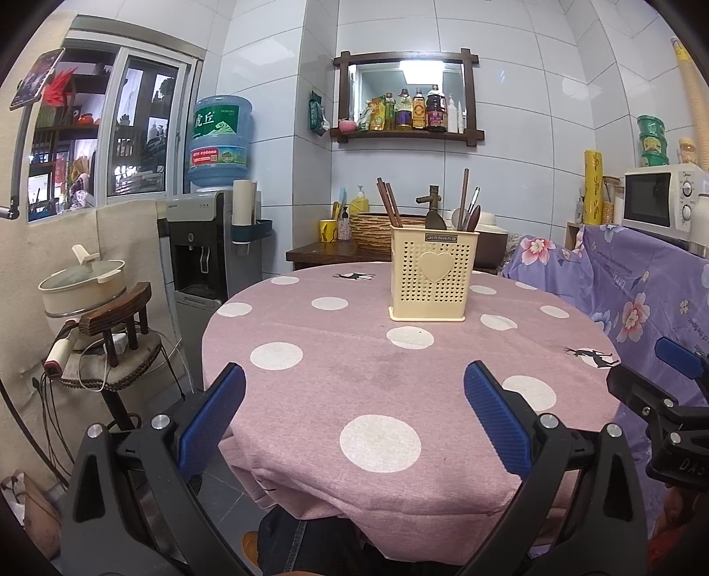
Q: What's the spatial distance between pixel column 491, row 207 and the table near column 309, row 354? Reply in plain English.
A: I'd say 121.6 cm.
Q: Which of the two, the table near column 309, row 354 or pixel column 177, row 289, is further from the camera? Reply in plain English.
A: Pixel column 177, row 289 is the farther one.
Q: Pixel column 312, row 131 and pixel column 178, row 214: which one is nearer to the camera? Reply in plain English.
A: Pixel column 178, row 214 sits closer.
Q: Camera-wise, pixel column 284, row 407 or pixel column 547, row 112, which is closer? Reply in plain English.
A: Pixel column 284, row 407 is closer.
Q: Find out if pixel column 491, row 207 is farther than 51 cm from the camera
(Y/N)
A: Y
Q: How far into the scene is pixel column 389, row 125, counting from the camera? Reply in plain English.
A: Pixel column 389, row 125 sits about 114.2 cm away.
